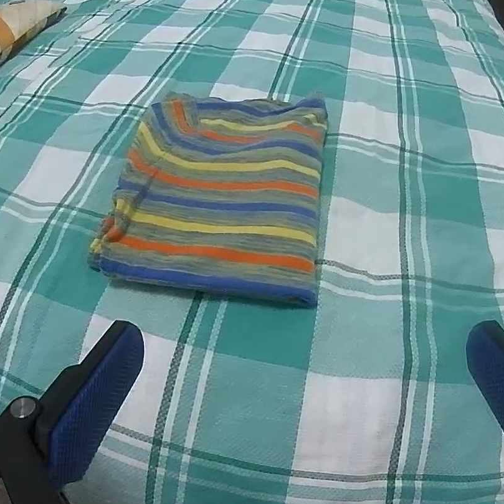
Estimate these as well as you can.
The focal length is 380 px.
Measure the width of the striped knit garment at (215, 199) from the image. Give it in inches. Format: JSON -> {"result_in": 7.2}
I'm wondering how far the teal-and-white checked cotton cover at (329, 443) is from the striped knit garment at (215, 199). Give it in inches. Format: JSON -> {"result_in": 9.0}
